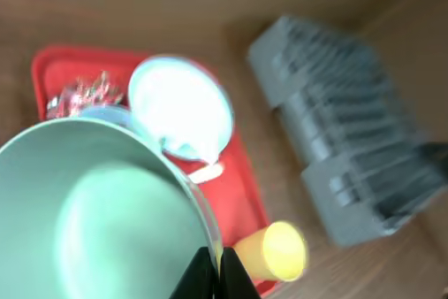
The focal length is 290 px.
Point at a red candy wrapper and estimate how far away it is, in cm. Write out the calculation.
Pixel: (86, 94)
Edge pixels: (48, 105), (118, 86)
Apparent size = √((118 - 48)² + (105 - 86)²) = 73 px
Actual size ≈ 10.1 cm
Depth = focal length × actual size / apparent size = 290 × 10.1 / 73 = 40.1 cm
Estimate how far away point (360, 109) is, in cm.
67.8
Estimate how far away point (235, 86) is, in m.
0.585
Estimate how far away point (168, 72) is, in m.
0.479
